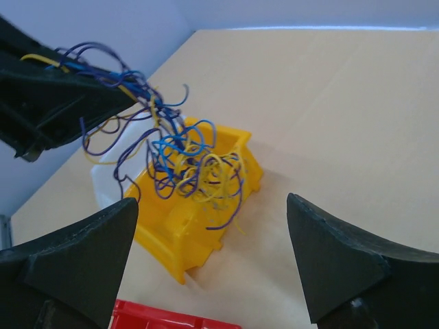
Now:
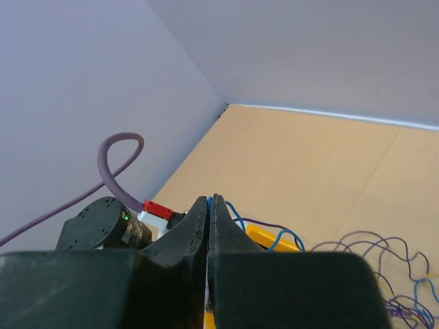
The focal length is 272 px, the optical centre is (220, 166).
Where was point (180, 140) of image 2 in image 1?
[139, 66]
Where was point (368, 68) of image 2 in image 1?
out of view
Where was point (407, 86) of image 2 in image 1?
out of view
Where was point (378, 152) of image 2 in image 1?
[340, 55]
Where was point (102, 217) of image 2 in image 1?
moved
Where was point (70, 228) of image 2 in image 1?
moved
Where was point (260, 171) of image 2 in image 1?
[216, 86]
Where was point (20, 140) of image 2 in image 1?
out of view
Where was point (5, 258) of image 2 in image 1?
on the gripper
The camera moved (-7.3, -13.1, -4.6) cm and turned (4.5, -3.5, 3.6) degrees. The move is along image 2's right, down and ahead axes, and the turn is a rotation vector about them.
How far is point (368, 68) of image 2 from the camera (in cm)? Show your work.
Match in image 1: out of view, so can't triangulate
Depth: about 44.4 cm
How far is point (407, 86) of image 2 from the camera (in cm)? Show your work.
Match in image 1: out of view, so can't triangulate
Depth: about 42.2 cm
